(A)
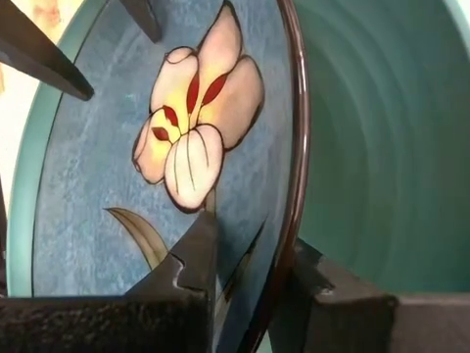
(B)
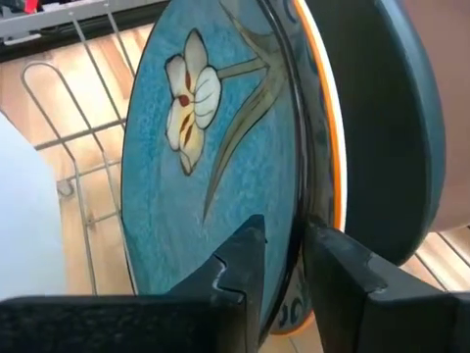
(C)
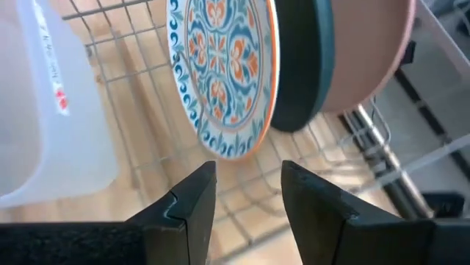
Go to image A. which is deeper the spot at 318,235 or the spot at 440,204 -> I'd go with the spot at 318,235.
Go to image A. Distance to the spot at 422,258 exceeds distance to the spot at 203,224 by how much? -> The spot at 422,258 is 3.5 centimetres farther back.
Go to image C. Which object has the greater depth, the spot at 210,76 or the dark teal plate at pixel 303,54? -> Looks like the spot at 210,76.
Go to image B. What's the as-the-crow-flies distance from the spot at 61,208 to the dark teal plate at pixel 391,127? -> About 29.2 centimetres.
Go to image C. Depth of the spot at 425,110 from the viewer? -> About 133.5 centimetres.
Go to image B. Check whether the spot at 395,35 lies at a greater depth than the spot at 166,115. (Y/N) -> N.
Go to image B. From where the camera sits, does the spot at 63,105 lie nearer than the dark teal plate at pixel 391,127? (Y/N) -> N.
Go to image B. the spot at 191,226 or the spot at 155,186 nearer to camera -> I'd say the spot at 191,226.
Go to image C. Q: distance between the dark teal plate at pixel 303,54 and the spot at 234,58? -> ~5.5 centimetres
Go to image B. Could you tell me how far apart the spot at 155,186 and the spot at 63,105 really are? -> I get 26.6 centimetres.
